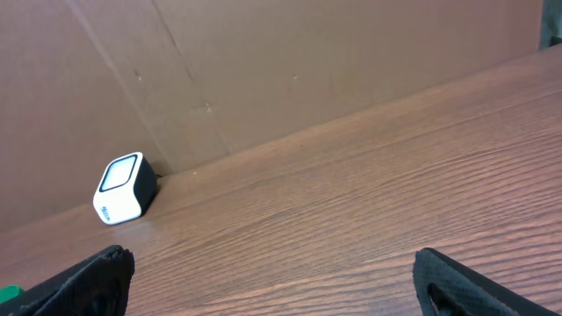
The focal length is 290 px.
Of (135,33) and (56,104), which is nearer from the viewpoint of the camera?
(135,33)

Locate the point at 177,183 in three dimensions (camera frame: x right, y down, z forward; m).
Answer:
(-0.219, 0.057, 0.619)

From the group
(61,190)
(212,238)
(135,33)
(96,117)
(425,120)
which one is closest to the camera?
(212,238)

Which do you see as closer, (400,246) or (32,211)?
(400,246)

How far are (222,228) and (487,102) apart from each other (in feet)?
1.53

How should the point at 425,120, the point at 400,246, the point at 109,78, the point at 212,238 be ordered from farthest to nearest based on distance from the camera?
the point at 109,78
the point at 425,120
the point at 212,238
the point at 400,246

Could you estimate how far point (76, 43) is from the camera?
542 millimetres

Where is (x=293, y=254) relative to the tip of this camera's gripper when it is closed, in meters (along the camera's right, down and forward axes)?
(0.018, 0.078, 0.232)

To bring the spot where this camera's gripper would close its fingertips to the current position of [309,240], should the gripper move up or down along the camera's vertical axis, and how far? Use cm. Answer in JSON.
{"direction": "down", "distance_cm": 6.4}

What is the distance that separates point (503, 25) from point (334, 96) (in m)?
0.33

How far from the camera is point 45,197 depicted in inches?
28.05

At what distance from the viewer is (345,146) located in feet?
1.63

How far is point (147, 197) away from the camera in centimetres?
57.1

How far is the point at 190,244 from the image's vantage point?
41.3 cm

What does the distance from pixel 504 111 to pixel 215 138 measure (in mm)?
522

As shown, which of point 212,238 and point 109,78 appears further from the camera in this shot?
point 109,78

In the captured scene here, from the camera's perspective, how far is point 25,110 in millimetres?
605

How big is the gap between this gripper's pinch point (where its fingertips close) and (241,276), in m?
0.26

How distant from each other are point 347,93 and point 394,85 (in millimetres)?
96

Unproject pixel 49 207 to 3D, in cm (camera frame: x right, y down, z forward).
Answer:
(-59.2, 13.2, 72.9)

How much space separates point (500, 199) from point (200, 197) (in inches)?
17.33

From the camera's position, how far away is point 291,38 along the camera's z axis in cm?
53.7

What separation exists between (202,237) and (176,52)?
358mm

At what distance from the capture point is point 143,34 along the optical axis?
21.05 inches

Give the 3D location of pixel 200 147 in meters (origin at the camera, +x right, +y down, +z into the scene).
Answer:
(-0.176, -0.020, 0.646)

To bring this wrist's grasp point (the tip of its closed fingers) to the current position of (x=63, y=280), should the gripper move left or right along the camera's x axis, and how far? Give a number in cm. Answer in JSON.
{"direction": "left", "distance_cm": 5.1}

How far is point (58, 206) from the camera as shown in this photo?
0.73 m
